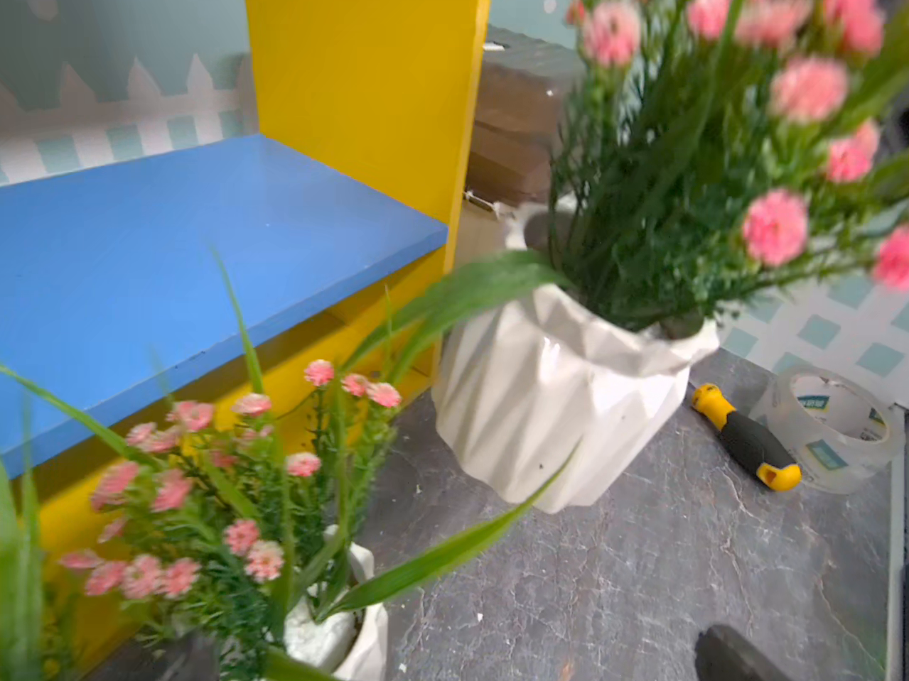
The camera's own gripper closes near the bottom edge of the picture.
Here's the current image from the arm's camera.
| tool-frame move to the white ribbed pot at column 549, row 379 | 33 millimetres to the right, then 18 millimetres up, then 86 millimetres forward |
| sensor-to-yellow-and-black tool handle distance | 394 millimetres |
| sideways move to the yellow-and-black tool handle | 251 millimetres to the right |
